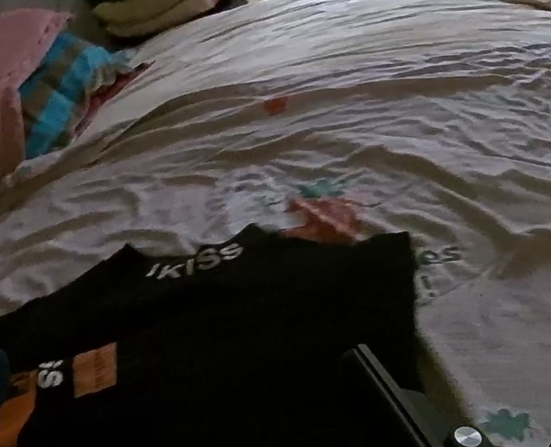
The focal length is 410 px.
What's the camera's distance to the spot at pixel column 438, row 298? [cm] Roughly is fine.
Approx. 28 cm.
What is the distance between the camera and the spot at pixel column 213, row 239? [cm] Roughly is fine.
Approx. 41 cm.
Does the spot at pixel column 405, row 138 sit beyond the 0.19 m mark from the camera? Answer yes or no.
Yes.
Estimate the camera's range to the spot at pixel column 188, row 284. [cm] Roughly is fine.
Approx. 35 cm.
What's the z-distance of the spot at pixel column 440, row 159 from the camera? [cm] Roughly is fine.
Approx. 39 cm.
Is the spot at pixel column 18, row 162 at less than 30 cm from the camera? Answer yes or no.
No.
